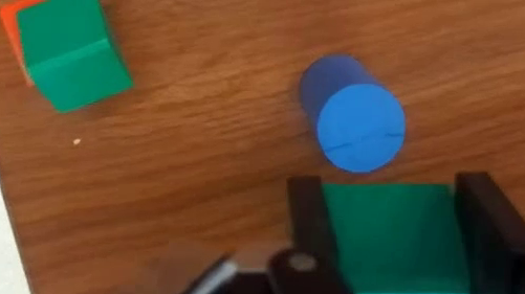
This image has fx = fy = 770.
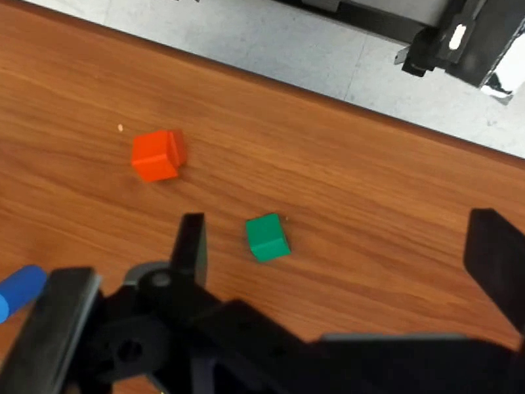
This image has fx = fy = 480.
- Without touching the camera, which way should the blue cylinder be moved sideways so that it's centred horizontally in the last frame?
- Right
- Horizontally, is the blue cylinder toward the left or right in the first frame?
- Right
